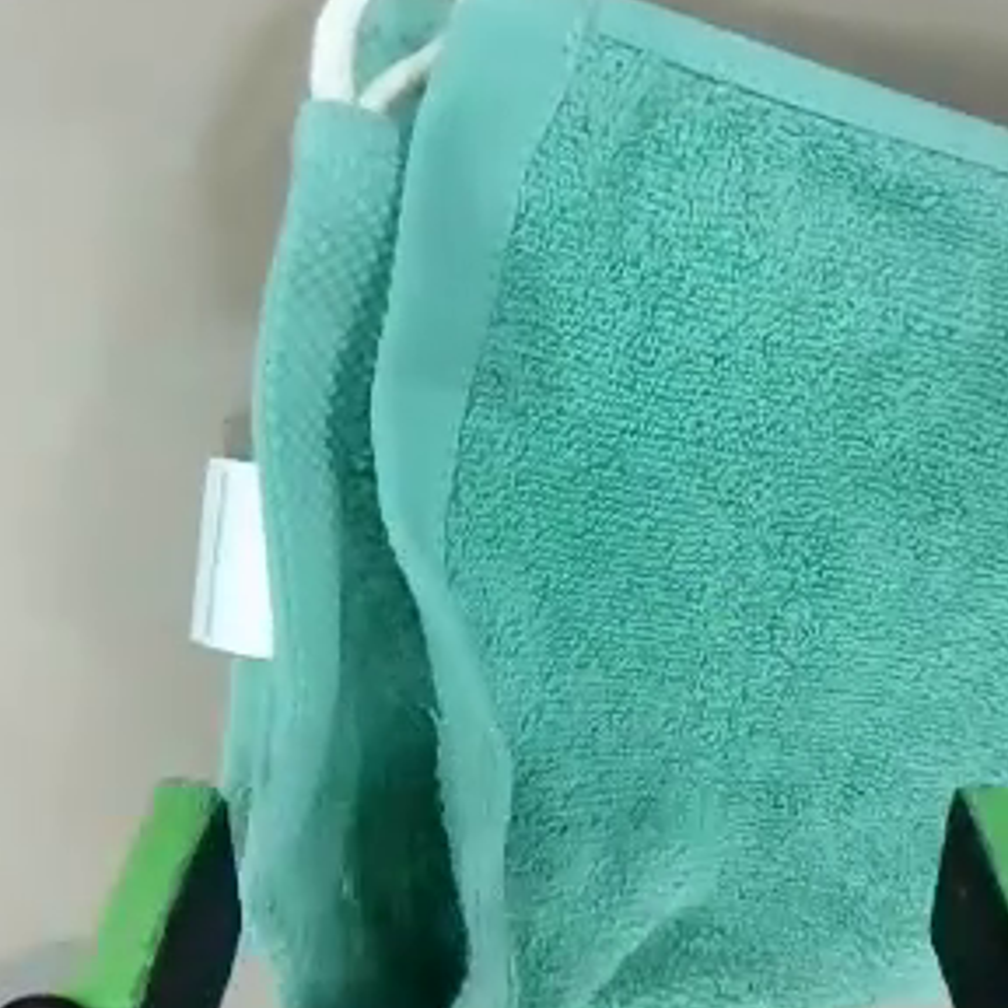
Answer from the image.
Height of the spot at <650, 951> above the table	33 mm.
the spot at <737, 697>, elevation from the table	26 mm.
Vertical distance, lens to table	199 mm.
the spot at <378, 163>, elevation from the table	24 mm.
